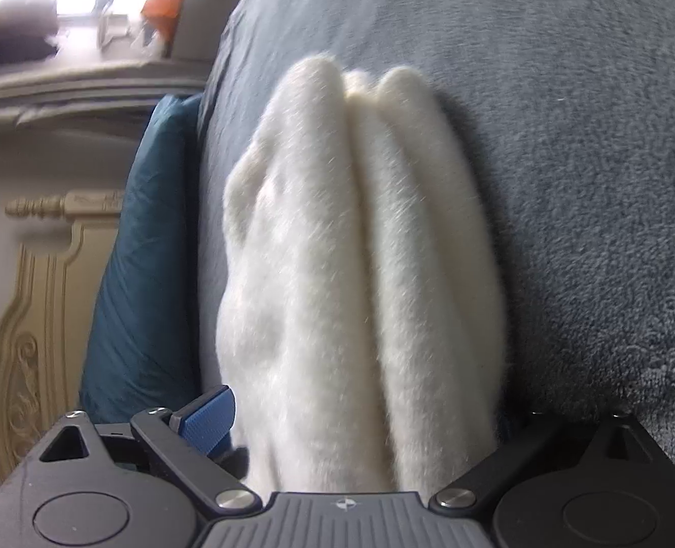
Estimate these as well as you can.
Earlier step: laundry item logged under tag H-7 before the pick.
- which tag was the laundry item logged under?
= H-7
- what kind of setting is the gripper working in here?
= It's on a bed with grey bedding.
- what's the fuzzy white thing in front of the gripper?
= a bunched-up or folded soft cloth
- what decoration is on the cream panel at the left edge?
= carved scrollwork
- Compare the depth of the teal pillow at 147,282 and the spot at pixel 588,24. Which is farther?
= teal pillow at 147,282
